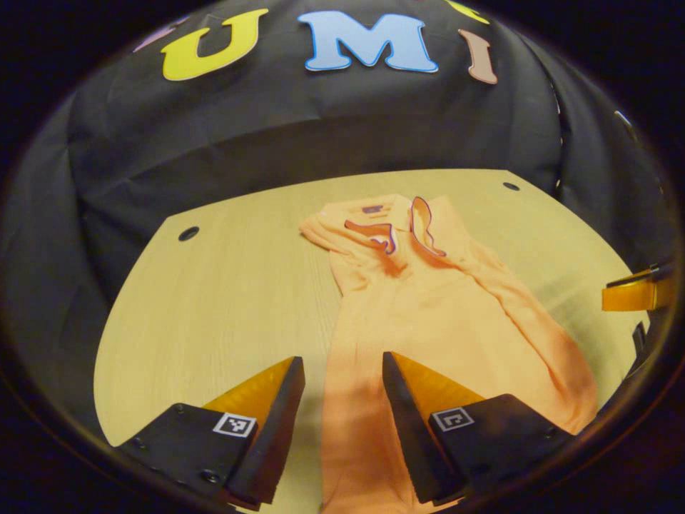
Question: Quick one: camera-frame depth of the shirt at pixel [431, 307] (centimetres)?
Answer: 24.5 cm

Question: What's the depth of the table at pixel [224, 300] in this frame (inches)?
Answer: 12.0 in

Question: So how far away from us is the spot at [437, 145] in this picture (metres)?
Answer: 0.549 m

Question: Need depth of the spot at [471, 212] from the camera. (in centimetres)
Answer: 40.5 cm

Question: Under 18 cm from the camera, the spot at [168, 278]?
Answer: no

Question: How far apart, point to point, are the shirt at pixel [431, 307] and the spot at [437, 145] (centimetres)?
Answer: 55.6 cm

